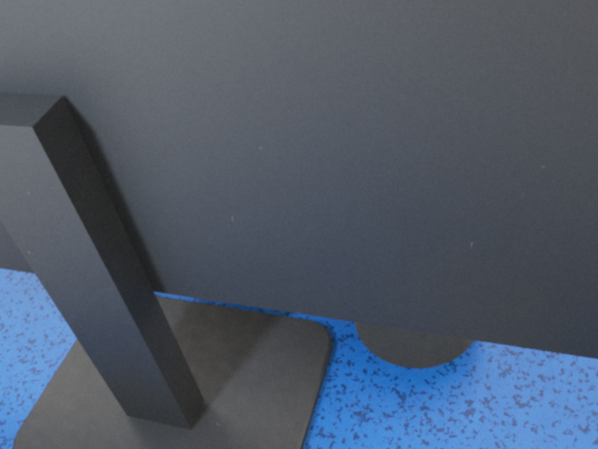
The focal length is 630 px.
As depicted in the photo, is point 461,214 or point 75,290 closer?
point 461,214

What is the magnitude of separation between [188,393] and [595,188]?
312mm

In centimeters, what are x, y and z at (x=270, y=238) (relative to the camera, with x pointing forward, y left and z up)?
(32.2, 1.5, -0.7)

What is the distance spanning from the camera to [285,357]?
1.617 feet

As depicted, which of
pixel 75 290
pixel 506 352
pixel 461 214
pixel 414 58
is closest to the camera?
pixel 414 58

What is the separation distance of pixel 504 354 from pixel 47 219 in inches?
13.48

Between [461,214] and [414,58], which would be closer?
[414,58]

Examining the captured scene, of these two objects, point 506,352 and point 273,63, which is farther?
point 506,352

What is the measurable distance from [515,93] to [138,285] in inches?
9.46

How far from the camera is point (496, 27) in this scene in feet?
0.694

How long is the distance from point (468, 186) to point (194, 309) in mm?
337

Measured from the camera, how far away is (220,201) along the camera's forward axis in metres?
0.313

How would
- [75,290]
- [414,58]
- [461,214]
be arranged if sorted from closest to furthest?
[414,58] < [461,214] < [75,290]

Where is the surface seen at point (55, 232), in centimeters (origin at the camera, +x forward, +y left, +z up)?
(32.8, 12.8, -0.4)

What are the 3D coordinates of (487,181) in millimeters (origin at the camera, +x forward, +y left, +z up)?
(257, -77, 17)

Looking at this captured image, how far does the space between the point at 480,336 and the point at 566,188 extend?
0.355ft

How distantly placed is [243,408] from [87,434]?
119 millimetres

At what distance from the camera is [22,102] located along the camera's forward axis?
0.292 meters

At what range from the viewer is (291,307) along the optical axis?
35.9cm

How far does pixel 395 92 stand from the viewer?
0.240m

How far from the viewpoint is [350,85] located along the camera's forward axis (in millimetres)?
244

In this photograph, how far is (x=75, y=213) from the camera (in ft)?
1.019

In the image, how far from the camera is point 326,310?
1.154ft
